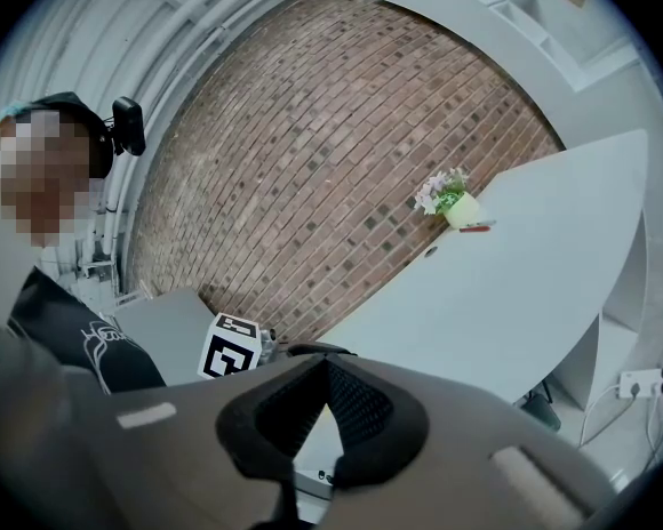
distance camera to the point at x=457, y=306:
0.29 meters
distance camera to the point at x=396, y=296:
0.54 meters
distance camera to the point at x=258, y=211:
0.76 meters
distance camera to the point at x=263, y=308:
0.87 meters
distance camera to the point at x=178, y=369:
0.52 meters
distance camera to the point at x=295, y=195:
0.71 meters
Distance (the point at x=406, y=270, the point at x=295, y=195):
0.55 meters
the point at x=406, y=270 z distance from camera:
0.64 meters
